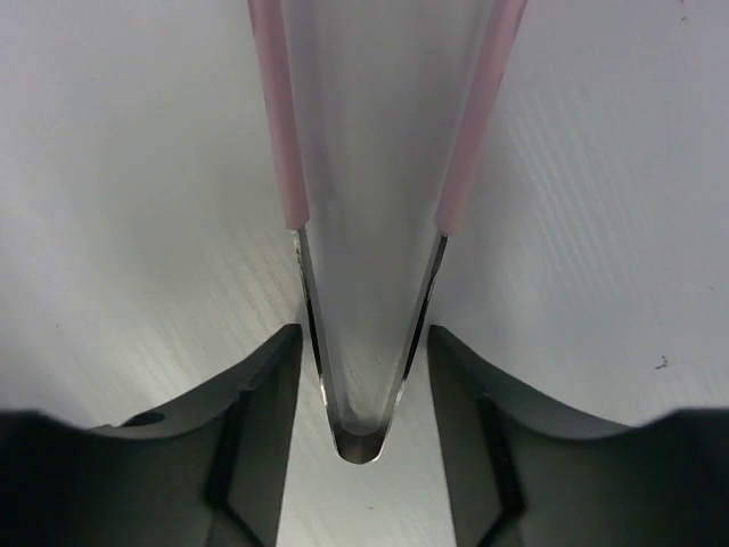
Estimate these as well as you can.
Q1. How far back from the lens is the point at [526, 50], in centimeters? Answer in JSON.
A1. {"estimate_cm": 12.4}

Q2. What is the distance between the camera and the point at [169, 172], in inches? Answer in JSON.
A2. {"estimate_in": 5.5}

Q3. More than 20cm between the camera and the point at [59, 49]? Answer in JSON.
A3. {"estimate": false}

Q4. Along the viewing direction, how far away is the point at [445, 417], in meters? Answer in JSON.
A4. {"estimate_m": 0.117}

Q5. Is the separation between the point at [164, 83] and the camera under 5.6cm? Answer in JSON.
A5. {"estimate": false}

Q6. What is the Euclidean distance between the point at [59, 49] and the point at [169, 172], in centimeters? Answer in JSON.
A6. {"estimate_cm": 4.6}

